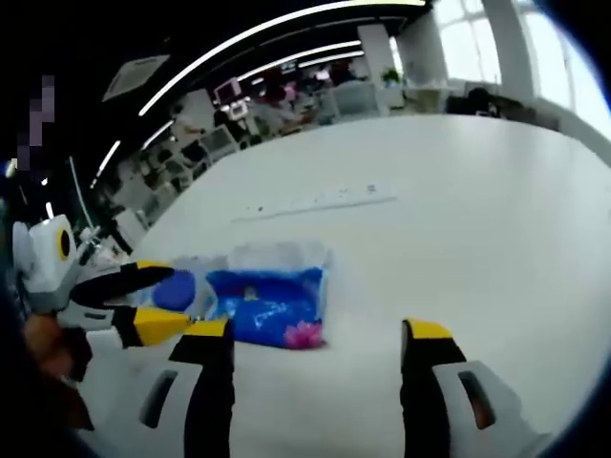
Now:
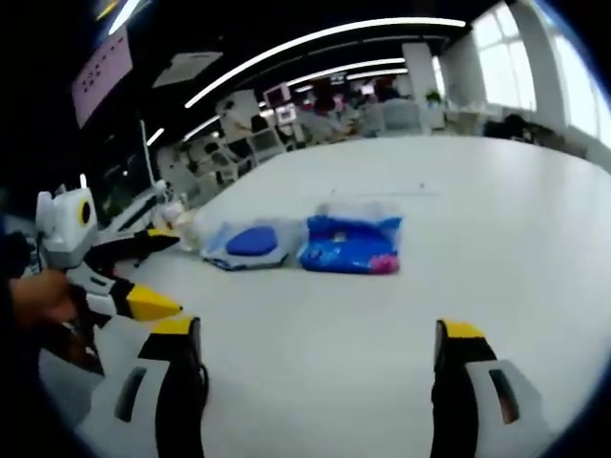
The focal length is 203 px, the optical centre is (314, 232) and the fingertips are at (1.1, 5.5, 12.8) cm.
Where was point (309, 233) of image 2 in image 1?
[214, 290]
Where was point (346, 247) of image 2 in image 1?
[259, 309]
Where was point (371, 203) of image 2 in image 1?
[289, 244]
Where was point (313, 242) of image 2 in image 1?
[223, 300]
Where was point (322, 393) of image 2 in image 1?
out of view
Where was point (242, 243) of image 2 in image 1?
[164, 294]
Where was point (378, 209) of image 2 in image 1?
[297, 252]
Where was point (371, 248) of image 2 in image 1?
[290, 310]
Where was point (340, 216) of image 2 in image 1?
[245, 268]
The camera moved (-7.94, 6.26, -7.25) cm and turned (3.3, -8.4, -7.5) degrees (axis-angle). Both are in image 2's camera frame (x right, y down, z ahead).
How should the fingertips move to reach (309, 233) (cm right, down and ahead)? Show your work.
In image 1: (214, 290)
Lens distortion: too large to triangulate
Depth by eye ≈ 28.4 cm
Right of the camera = (x - centre x) × depth / focal length = (309 - 314) × 28.4 / 203 = -0.7 cm
Down from the camera = (y - centre y) × depth / focal length = (233 - 232) × 28.4 / 203 = 0.1 cm
From the fingertips = (right, down, depth) - fingertips = (-0.7, 0.1, 28.4) - (1.1, 5.5, 12.8) = (-1.8, -5.4, 15.6) cm
Would closing now pinch that exact spot? no
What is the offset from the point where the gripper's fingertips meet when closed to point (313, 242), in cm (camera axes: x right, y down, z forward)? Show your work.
In image 1: (223, 300)
Lens distortion: too large to triangulate
Depth by eye ≈ 28.3 cm
Right of the camera = (x - centre x) × depth / focal length = (313 - 314) × 28.3 / 203 = -0.1 cm
Down from the camera = (y - centre y) × depth / focal length = (242 - 232) × 28.3 / 203 = 1.4 cm
From the fingertips = (right, down, depth) - fingertips = (-0.1, 1.4, 28.3) - (1.1, 5.5, 12.8) = (-1.2, -4.1, 15.5) cm
Would closing now pinch that exact spot? no
